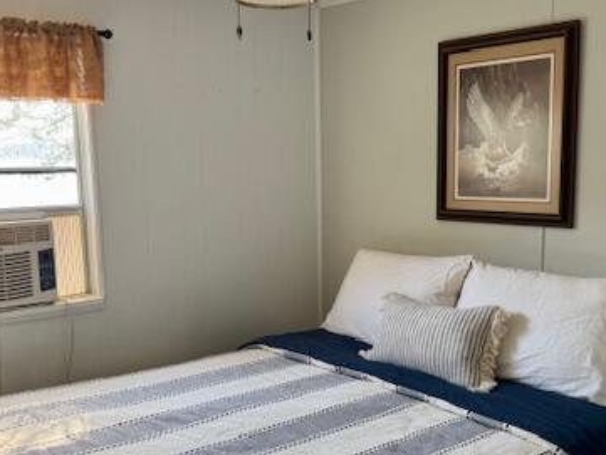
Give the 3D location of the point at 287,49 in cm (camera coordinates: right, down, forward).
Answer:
(-8, -93, 393)

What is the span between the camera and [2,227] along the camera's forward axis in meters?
2.98

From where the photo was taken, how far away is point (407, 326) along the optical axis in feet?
9.61

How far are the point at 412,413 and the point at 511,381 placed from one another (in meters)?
0.49

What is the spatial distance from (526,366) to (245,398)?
1048mm

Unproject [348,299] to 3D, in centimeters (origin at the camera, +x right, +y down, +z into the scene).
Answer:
(22, 35, 350)

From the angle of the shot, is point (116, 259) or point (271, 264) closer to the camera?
point (116, 259)

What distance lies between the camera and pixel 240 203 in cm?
377

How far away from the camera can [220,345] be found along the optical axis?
374cm

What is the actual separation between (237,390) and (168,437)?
19.0 inches

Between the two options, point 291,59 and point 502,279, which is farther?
point 291,59

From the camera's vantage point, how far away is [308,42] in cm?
401

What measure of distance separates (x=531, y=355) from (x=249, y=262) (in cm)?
160

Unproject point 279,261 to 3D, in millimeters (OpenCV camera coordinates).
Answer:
(-128, 183, 3963)

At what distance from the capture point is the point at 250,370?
3.02 m

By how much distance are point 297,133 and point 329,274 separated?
0.80m

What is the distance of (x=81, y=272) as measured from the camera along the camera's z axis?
10.8ft

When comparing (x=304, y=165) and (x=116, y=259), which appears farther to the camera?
(x=304, y=165)

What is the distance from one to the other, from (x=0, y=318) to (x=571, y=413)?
2.23 m

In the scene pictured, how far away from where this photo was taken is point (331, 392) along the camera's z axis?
2723 mm

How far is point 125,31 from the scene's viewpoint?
3328 millimetres
